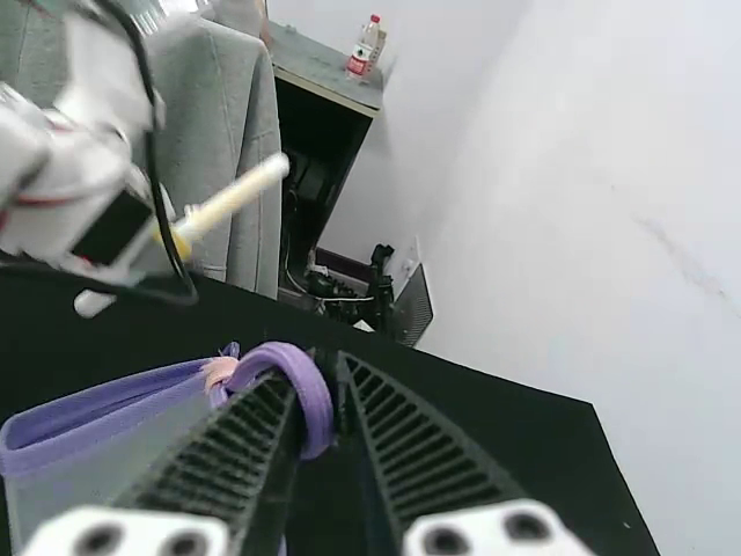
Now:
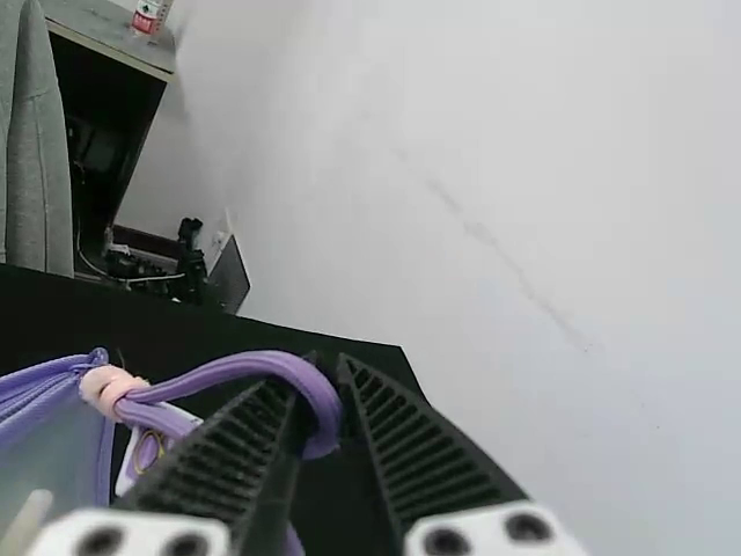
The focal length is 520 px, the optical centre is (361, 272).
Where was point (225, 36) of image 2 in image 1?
[429, 72]
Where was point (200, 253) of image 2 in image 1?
[389, 278]
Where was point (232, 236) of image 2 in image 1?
[420, 265]
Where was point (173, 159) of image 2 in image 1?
[372, 189]
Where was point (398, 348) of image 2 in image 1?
[589, 404]
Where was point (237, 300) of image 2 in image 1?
[420, 328]
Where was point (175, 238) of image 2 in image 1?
[368, 262]
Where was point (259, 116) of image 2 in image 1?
[456, 148]
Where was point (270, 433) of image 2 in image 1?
on the gripper
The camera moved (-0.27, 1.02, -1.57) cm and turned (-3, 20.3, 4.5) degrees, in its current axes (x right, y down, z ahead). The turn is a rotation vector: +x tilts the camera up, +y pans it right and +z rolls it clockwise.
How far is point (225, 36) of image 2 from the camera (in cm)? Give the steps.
In image 1: (429, 72)
Lens distortion: small
With the camera's turn undone = (429, 72) rotated by (3, -20.3, -4.5) degrees = (224, 37)
Shift in x = 224 - 225 = -1 px, too small to triangulate
Depth by eye ≈ 164.5 cm
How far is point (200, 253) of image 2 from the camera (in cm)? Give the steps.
In image 1: (389, 278)
Lens distortion: small
With the camera's turn undone = (389, 278) rotated by (3, -20.3, -4.5) degrees = (199, 255)
Shift in y = 255 - 253 = 2 px, too small to triangulate
Depth by eye ≈ 181.0 cm
